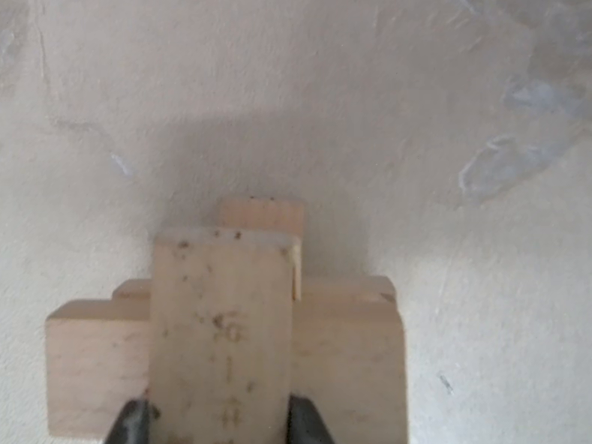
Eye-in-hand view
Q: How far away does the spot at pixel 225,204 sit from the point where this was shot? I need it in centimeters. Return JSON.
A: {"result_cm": 15.1}
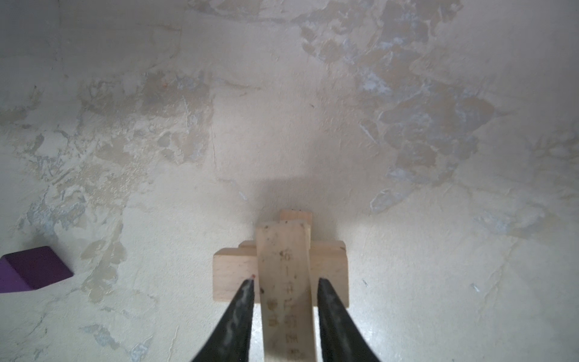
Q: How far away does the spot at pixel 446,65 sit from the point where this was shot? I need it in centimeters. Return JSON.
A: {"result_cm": 16.1}
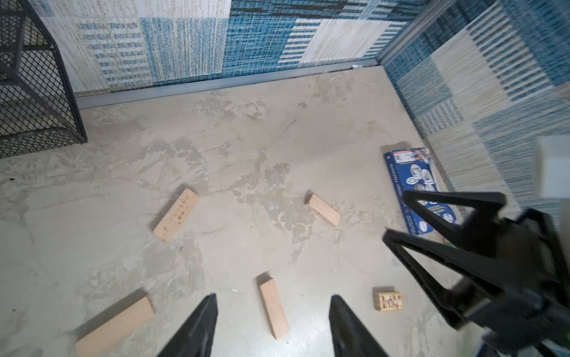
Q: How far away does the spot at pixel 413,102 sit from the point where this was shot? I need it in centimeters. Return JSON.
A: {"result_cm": 65.5}
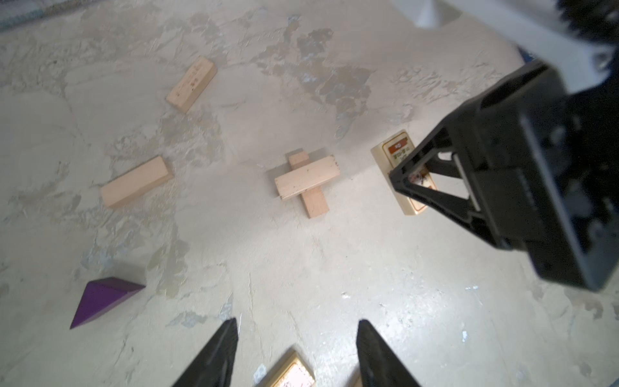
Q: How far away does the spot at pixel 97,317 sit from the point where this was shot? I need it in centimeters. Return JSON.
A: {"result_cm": 23.2}
